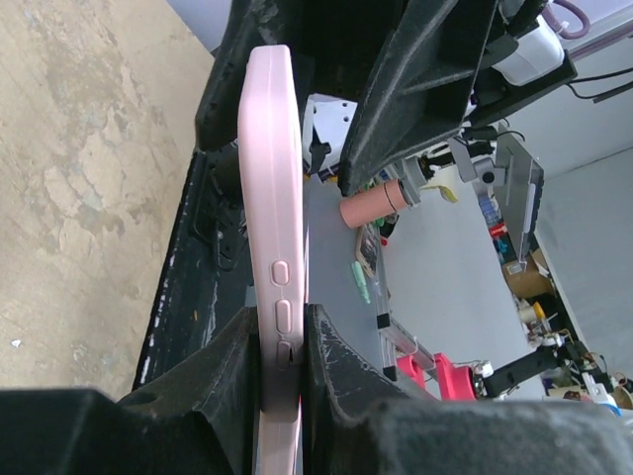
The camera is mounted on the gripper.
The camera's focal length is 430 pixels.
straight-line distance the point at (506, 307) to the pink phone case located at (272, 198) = 2.829 meters
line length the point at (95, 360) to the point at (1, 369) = 0.067 meters
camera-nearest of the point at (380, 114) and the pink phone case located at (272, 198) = The pink phone case located at (272, 198)
